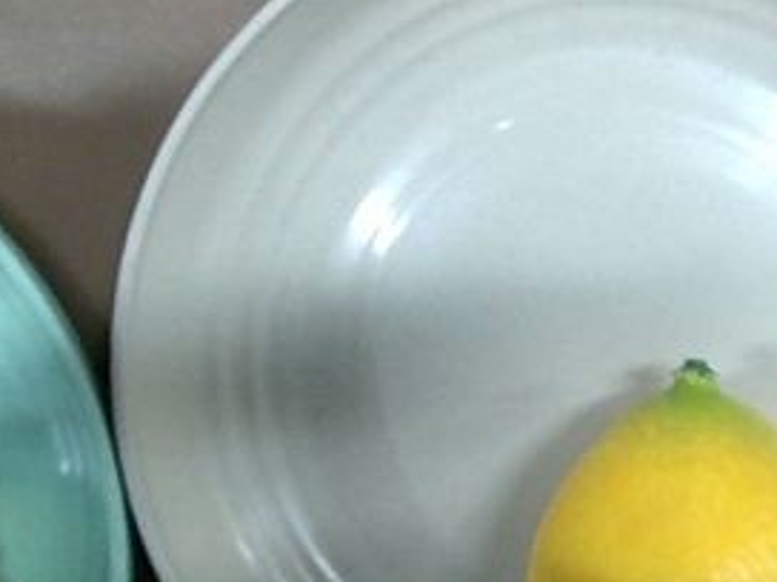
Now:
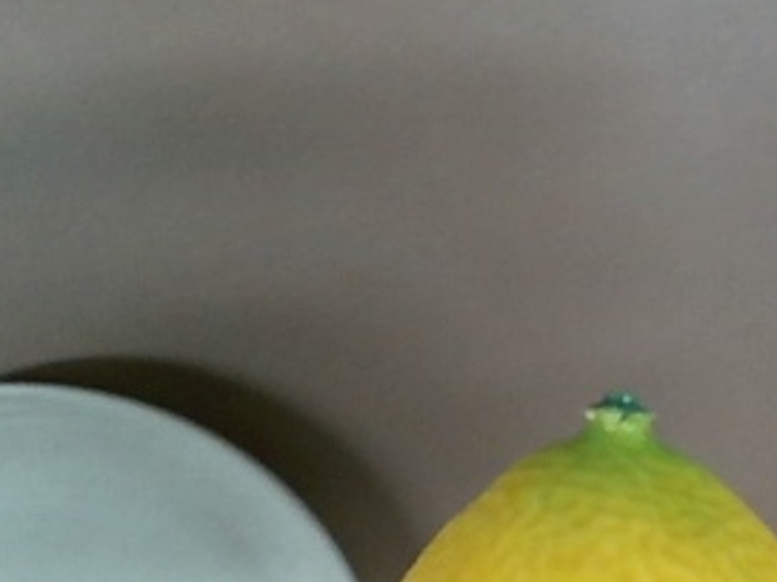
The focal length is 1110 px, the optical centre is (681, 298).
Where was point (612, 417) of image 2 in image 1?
moved
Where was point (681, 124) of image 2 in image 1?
out of view
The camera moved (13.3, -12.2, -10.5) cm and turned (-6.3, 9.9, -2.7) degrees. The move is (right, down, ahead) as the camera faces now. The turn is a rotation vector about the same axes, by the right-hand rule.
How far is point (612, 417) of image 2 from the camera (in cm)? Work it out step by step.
Same point in image 1: it moved, so can't triangulate
Depth by eye ≈ 14.5 cm
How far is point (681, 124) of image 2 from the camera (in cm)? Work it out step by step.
Same point in image 1: out of view, so can't triangulate
Depth by eye ≈ 32.5 cm
